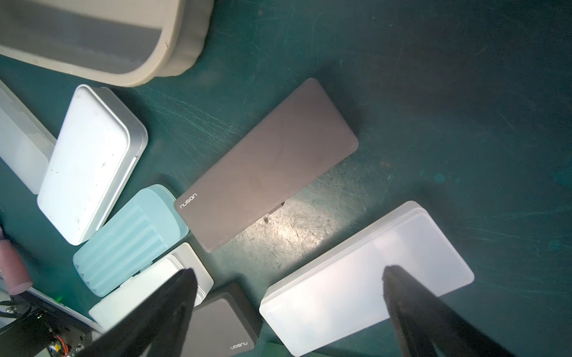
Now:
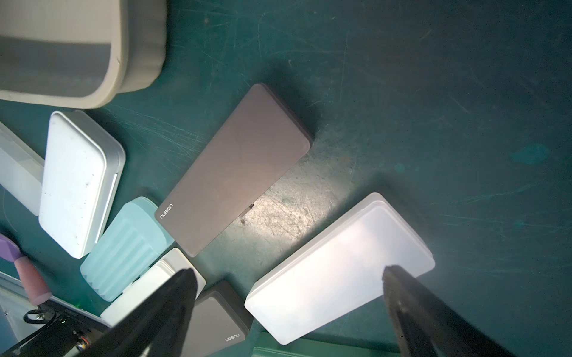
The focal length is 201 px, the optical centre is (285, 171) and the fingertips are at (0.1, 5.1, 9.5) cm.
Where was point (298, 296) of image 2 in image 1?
[320, 303]
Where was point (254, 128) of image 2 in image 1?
[301, 123]
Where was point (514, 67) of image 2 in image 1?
[564, 91]
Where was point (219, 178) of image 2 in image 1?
[253, 171]
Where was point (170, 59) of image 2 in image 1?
[209, 50]
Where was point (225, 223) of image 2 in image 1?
[253, 219]
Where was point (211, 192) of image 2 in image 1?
[242, 185]
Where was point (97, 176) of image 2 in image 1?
[117, 157]
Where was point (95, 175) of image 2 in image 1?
[115, 156]
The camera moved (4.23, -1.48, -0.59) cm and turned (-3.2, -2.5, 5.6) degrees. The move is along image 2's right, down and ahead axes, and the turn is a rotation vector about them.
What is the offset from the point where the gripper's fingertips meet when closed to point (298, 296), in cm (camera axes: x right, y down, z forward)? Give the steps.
Match in image 1: (320, 303)
Lens distortion: small
With the camera's turn undone = (320, 303) rotated by (3.2, 2.5, -5.6) degrees = (340, 284)
Parallax in x = 340 - 298 = 42 px
Pixels from centre = 340 - 285 = 55 px
Depth = (focal length * move right - pixels from centre * move ahead) / parallax = (201 * 4.23 - 55 * (-0.59)) / 42 = (850.23 - (-32.45)) / 42 = 882.68 / 42 = 21.0 cm
Right of the camera ~ 1.4 cm
Down from the camera ~ 12.2 cm
Offset = (right, down, depth) - fingertips = (1.4, 12.2, 21.0) - (0.1, 5.1, 9.5) = (1.3, 7.1, 11.5) cm
If I closed now, would that point be between the fingertips? no
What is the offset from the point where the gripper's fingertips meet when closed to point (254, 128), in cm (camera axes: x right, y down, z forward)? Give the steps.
Match in image 1: (301, 123)
Lens distortion: small
With the camera's turn undone = (301, 123) rotated by (3.2, 2.5, -5.6) degrees = (305, 109)
Parallax in x = 305 - 254 = 51 px
Pixels from centre = 305 - 285 = 20 px
Depth = (focal length * move right - pixels from centre * move ahead) / parallax = (201 * 4.23 - 20 * (-0.59)) / 51 = (850.23 - (-11.8)) / 51 = 862.03 / 51 = 16.9 cm
Right of the camera ~ -2.6 cm
Down from the camera ~ -3.4 cm
Offset = (right, down, depth) - fingertips = (-2.6, -3.4, 16.9) - (0.1, 5.1, 9.5) = (-2.7, -8.5, 7.4) cm
If I closed now, would that point be between the fingertips? no
